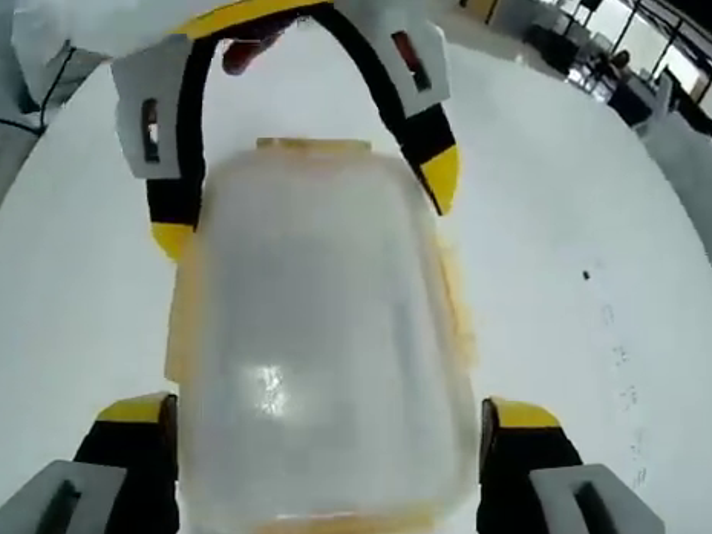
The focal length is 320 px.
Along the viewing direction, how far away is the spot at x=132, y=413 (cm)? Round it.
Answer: around 7 cm
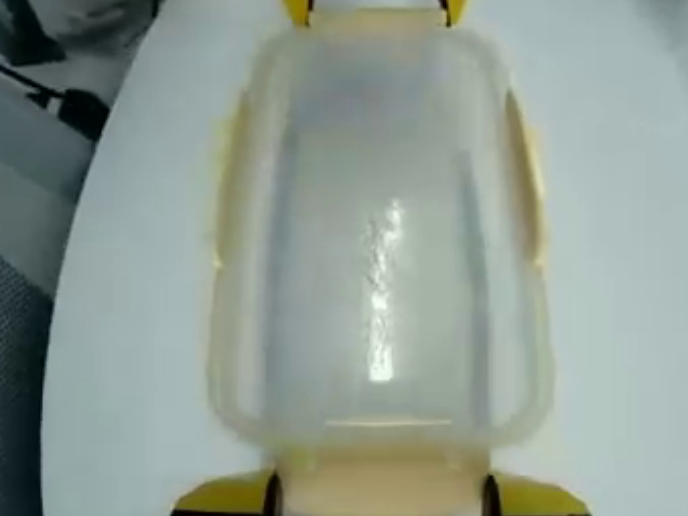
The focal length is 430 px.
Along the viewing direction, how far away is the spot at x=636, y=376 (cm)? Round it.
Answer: around 19 cm
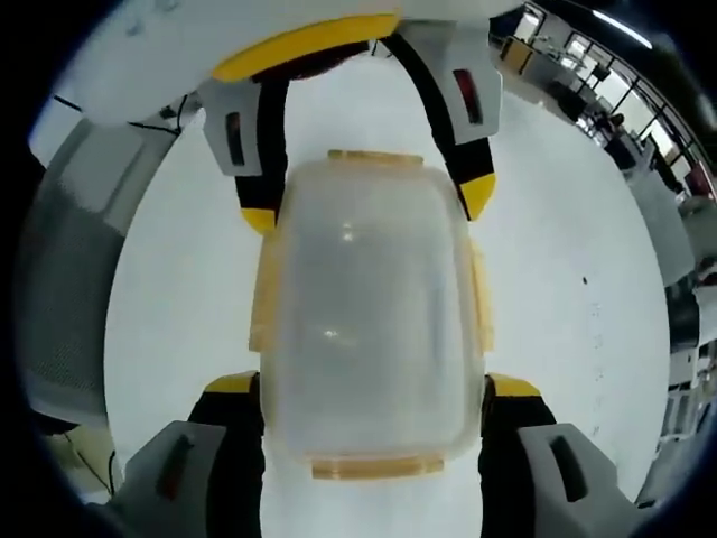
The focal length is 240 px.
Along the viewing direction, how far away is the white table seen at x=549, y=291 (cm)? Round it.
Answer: around 20 cm
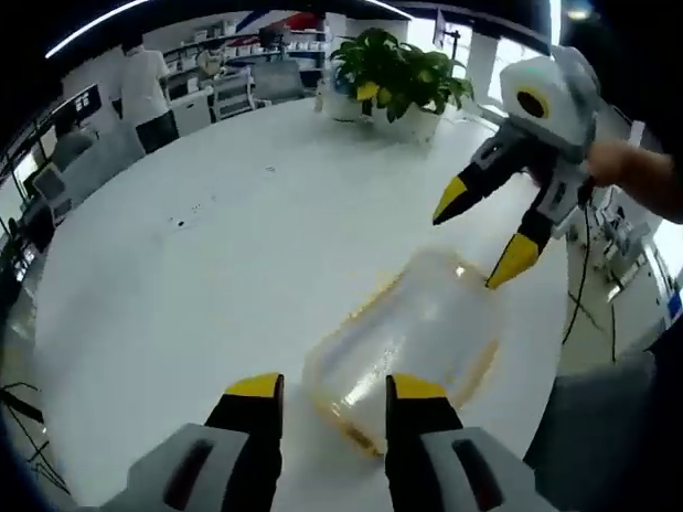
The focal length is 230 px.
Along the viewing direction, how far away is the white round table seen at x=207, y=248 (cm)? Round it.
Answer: around 30 cm
